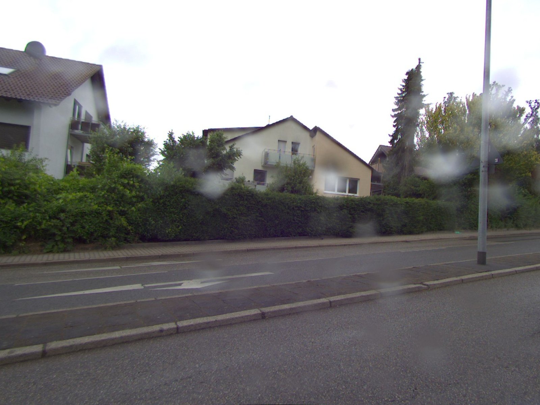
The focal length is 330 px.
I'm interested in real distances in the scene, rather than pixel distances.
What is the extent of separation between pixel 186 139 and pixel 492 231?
22.6 metres

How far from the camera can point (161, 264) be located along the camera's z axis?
44.1 ft

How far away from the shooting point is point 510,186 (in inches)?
1124

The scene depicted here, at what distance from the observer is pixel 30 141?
1846 cm

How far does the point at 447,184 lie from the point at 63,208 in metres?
23.7

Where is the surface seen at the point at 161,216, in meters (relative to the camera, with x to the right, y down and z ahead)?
(-4.33, 0.52, 13.36)

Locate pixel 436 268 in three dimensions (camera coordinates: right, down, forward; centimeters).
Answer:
(386, 147, 761)

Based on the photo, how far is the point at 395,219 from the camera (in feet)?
67.1

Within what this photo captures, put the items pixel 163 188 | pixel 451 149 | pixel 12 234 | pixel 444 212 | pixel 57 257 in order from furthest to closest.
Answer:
1. pixel 451 149
2. pixel 444 212
3. pixel 163 188
4. pixel 12 234
5. pixel 57 257

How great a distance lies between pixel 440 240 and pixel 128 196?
49.7 feet

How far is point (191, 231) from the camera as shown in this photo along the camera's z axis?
14.1 m

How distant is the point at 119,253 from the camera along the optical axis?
36.7ft

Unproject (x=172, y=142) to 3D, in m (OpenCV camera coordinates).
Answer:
(-7.22, -4.28, 24.88)

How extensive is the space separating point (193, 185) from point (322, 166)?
16.6m

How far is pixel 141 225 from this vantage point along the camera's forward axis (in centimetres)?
1303

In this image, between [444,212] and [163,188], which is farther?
[444,212]

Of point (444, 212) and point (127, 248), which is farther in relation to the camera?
point (444, 212)

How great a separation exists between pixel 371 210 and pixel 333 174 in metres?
10.1

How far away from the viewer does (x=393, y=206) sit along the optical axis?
798 inches

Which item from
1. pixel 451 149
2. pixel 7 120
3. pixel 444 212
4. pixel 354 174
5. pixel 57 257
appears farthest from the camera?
pixel 354 174

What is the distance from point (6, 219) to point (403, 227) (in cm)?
1974

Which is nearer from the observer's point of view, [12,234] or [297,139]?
[12,234]

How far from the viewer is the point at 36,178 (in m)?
12.3
